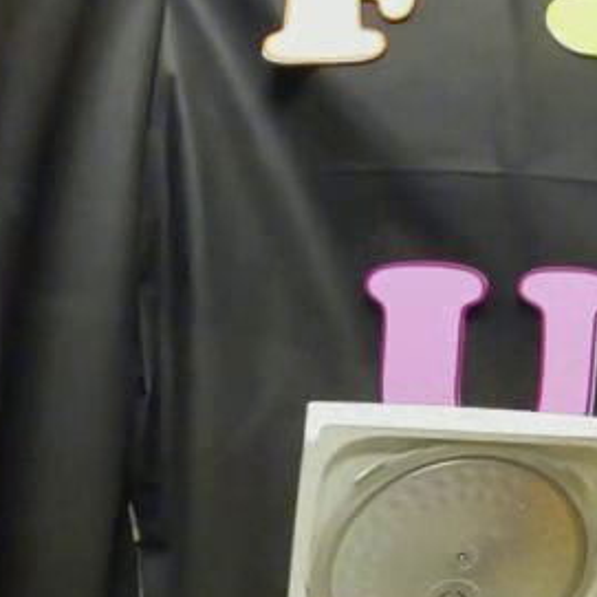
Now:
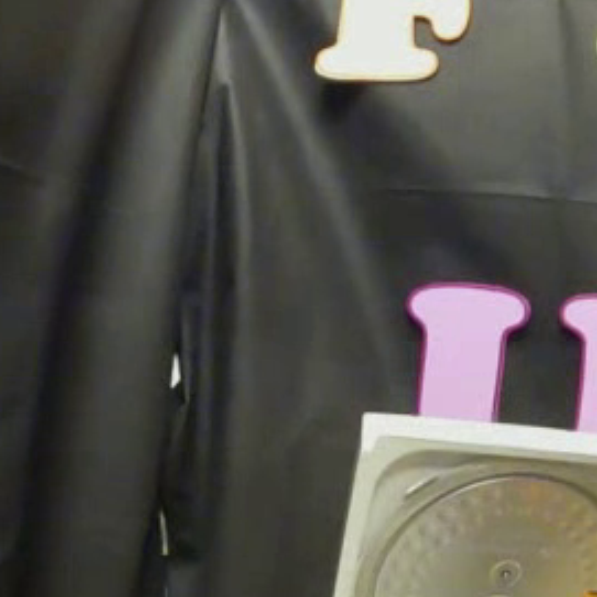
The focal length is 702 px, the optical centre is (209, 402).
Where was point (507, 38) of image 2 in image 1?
[456, 15]
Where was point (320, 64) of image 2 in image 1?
[268, 50]
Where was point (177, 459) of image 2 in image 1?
[142, 451]
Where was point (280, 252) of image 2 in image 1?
[234, 240]
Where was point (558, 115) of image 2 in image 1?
[509, 90]
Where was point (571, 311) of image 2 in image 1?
[529, 286]
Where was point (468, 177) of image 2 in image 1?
[420, 155]
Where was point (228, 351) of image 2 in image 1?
[186, 341]
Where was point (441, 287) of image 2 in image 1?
[397, 266]
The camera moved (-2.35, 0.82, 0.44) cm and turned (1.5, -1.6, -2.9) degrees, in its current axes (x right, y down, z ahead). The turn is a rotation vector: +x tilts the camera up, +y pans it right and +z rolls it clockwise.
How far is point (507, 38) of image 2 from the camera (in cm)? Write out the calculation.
In image 1: (456, 15)
Lens distortion: too large to triangulate
Depth by eye ~ 81.0 cm
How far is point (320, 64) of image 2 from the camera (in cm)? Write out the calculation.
In image 1: (268, 50)
Lens distortion: too large to triangulate
Depth by eye ~ 91.9 cm
